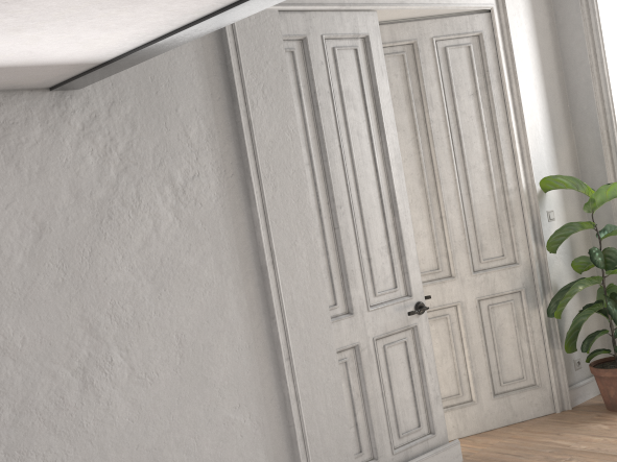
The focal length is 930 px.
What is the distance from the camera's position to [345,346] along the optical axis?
5.24 metres

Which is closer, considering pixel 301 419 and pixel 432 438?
pixel 301 419

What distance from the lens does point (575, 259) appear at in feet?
21.0

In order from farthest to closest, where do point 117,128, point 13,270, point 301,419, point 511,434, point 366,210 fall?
point 511,434 → point 366,210 → point 301,419 → point 117,128 → point 13,270

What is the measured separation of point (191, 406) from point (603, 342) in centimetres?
355

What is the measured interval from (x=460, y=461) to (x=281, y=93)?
2.51 metres

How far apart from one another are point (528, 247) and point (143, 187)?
298 cm

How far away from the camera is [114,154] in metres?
4.40

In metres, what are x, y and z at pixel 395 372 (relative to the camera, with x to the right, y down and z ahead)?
(0.52, 0.84, 5.50)

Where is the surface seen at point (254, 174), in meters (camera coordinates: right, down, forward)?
(-0.29, -0.30, 4.90)

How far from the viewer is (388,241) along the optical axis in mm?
5541

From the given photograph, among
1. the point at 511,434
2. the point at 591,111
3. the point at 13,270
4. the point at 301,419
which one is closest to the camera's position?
the point at 13,270

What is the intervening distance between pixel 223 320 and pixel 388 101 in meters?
1.79

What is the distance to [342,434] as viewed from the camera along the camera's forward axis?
5155mm

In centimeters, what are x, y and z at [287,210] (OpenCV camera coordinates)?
(-11, -11, 503)

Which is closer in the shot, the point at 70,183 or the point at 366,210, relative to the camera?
the point at 70,183

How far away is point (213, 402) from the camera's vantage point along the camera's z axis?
4640 mm

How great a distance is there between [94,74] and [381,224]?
85.1 inches

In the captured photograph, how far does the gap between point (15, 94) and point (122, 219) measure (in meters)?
0.75

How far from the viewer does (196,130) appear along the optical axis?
15.4 feet

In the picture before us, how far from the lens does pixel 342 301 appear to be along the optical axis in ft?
17.3

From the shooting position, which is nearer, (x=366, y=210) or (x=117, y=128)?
(x=117, y=128)

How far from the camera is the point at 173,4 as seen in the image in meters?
2.95
